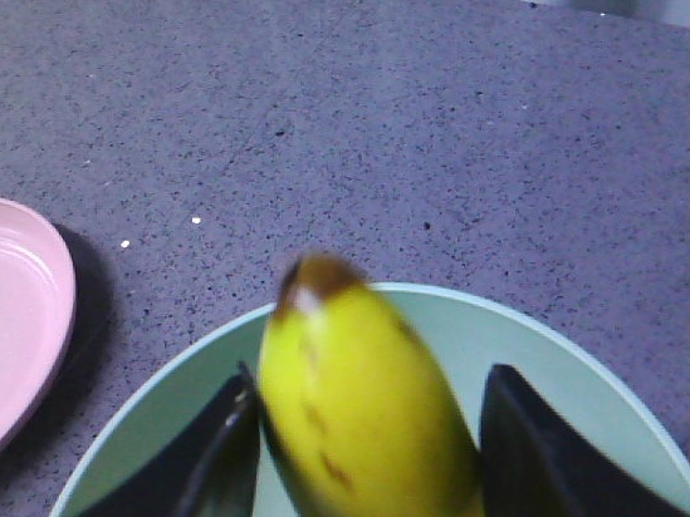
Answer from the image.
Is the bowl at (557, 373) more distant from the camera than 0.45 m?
nope
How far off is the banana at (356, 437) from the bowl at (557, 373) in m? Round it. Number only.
0.13
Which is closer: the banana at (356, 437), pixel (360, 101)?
banana at (356, 437)
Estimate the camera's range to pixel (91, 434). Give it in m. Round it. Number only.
0.30
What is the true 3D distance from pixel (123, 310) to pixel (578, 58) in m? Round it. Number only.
0.34
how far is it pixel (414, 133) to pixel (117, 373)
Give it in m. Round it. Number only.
0.23
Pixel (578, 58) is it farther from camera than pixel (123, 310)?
yep
